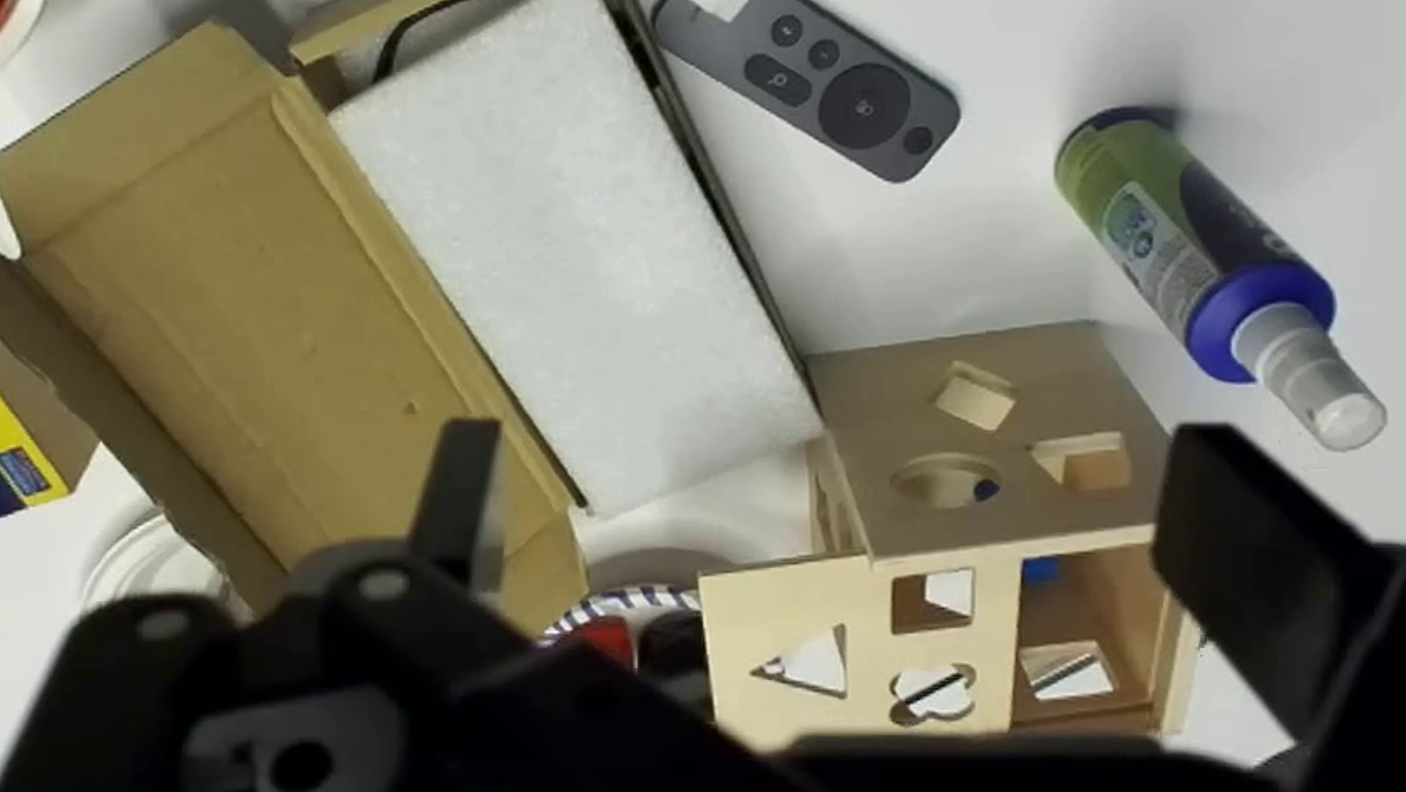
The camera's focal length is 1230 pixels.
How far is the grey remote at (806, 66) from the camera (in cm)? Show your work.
True size ≈ 4.6 cm
Edge pixels: (778, 115), (836, 17)
Size in pixels = sqrt((836 - 778)^2 + (115 - 17)^2) = 114 px
Depth = focal length * true size / size in pixels = 1230 * 4.6 / 114 = 49.6 cm
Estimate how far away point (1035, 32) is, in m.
0.515
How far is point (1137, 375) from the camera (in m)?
0.609
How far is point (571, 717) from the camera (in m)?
0.090
